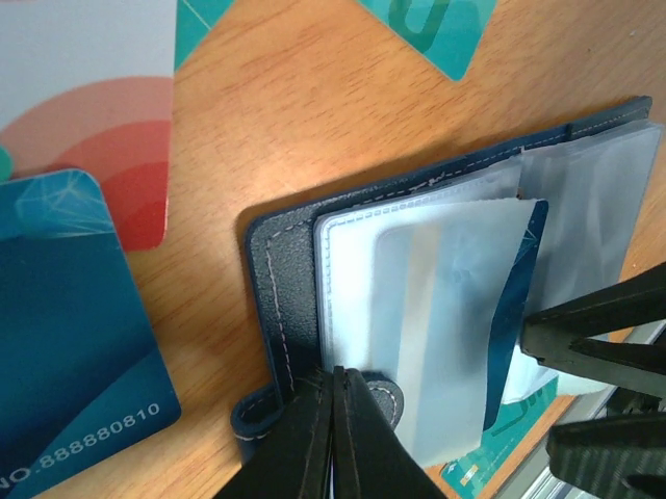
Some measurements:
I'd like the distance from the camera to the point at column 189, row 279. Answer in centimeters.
It's 7.5 cm away.
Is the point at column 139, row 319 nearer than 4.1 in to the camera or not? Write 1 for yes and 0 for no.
1
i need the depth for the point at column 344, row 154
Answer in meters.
Maybe 0.084 m.
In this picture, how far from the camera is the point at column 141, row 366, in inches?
Close to 2.9 in.
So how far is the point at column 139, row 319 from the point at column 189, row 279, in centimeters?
Somewhere around 1.1 cm.
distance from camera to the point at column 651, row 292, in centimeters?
It's roughly 11.6 cm from the lens.
